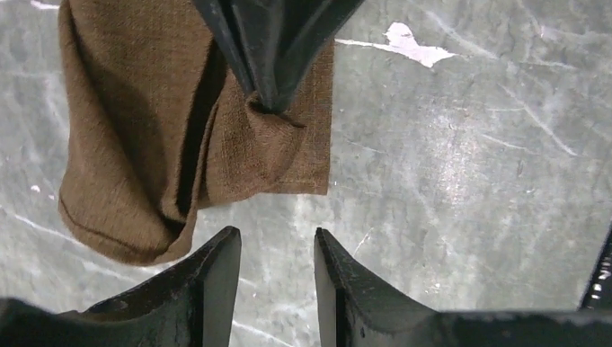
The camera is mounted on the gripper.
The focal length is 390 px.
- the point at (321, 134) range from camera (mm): 203
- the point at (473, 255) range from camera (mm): 218
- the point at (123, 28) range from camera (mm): 181
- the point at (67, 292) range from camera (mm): 238
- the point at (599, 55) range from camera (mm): 189
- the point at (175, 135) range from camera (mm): 192
